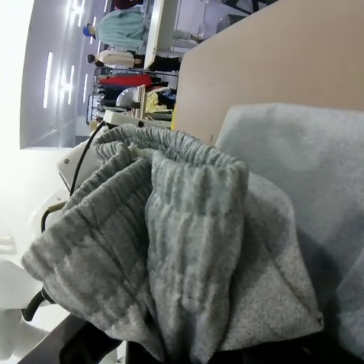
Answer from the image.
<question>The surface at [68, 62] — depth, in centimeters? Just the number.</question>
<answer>527.4</answer>
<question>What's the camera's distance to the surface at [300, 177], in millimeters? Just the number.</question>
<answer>193</answer>
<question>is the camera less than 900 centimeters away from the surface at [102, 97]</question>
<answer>Yes</answer>
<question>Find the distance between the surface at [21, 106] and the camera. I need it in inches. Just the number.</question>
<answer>135.8</answer>
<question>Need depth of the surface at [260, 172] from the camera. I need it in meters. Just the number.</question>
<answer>0.253</answer>
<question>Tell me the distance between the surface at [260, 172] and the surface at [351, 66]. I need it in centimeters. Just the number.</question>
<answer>13.5</answer>
